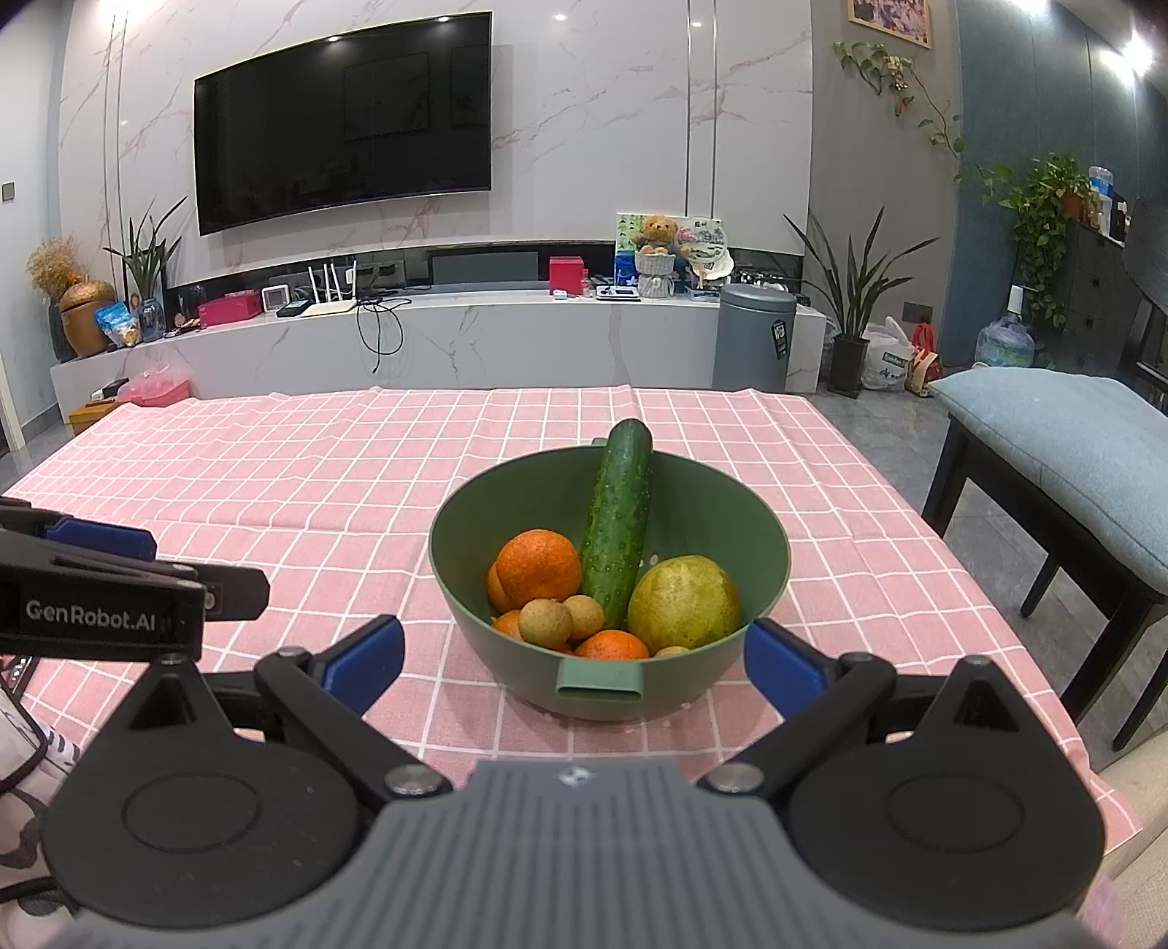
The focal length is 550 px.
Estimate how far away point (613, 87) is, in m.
1.559
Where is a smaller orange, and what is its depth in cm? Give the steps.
Position in the image: (609, 644)
Endpoints: (580, 644), (644, 644)
Span in pixels = 644 − 580 = 64 px
Physical span ≈ 3.3 cm
Depth = focal length × physical span / span in pixels = 550 × 3.3 / 64 = 28.4 cm
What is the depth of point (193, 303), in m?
1.894
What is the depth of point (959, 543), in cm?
111.0
